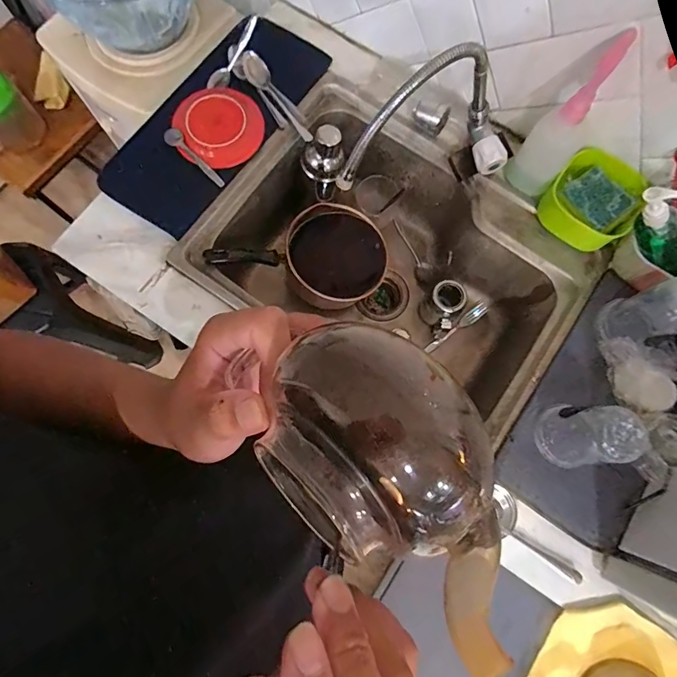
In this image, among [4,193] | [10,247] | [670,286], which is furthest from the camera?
[4,193]

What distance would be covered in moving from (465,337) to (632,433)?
0.359 m

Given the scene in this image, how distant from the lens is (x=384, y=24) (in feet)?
2.183

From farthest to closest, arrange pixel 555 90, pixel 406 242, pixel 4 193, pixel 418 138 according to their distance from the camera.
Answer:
pixel 4 193
pixel 406 242
pixel 418 138
pixel 555 90

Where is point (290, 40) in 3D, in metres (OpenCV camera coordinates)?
(-0.079, -0.494, 0.688)

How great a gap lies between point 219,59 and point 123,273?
1.251 ft

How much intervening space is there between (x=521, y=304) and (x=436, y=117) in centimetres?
35.4

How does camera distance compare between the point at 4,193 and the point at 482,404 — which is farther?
the point at 4,193

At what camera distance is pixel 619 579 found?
52.0 cm

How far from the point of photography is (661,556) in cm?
48.9

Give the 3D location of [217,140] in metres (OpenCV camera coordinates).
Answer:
(-0.191, -0.312, 0.654)

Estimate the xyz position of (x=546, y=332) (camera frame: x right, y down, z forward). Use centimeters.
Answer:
(32.2, -0.9, 64.2)

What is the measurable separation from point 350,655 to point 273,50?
0.799m

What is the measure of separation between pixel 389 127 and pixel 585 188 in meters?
0.326

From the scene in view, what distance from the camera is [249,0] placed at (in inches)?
30.44

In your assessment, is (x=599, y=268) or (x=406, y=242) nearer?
(x=599, y=268)

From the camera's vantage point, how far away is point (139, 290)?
0.622m

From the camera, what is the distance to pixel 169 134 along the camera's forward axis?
2.178ft

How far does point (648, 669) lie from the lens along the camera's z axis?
0.517 meters

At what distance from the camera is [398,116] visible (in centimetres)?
68.9

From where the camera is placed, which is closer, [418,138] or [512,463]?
[512,463]

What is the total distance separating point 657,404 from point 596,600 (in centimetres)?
27.8

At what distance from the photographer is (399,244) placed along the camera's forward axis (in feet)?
2.763
